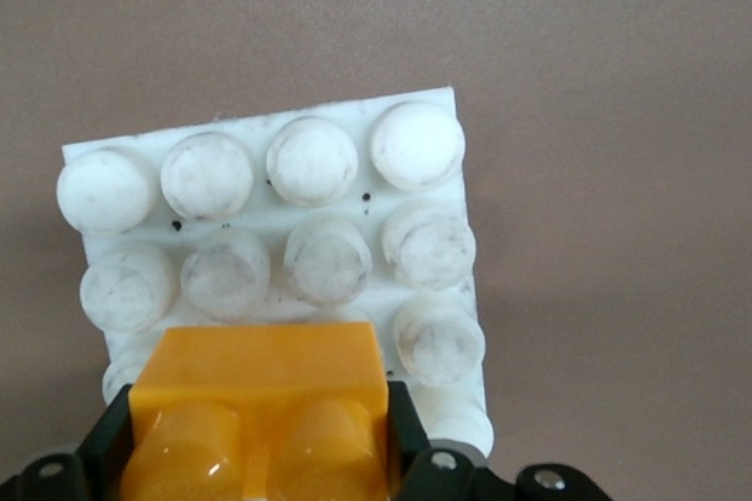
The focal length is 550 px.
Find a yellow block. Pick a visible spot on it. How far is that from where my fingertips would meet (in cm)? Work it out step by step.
Where the fingertips would meet: at (266, 405), depth ≈ 16.4 cm
Yellow block: at (249, 412), depth ≈ 12.9 cm
Ahead = object depth - fingertip depth = 12.9 - 16.4 = -3.5 cm
Right of the fingertips ≈ -0.2 cm
Down from the fingertips ≈ -1.2 cm
Distance = √(ahead² + right² + down²) = √((-3.5)² + (-0.2)² + (-1.2)²) = 3.7 cm
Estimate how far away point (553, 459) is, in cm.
20.1
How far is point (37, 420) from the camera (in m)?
0.199
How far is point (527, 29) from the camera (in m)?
0.174
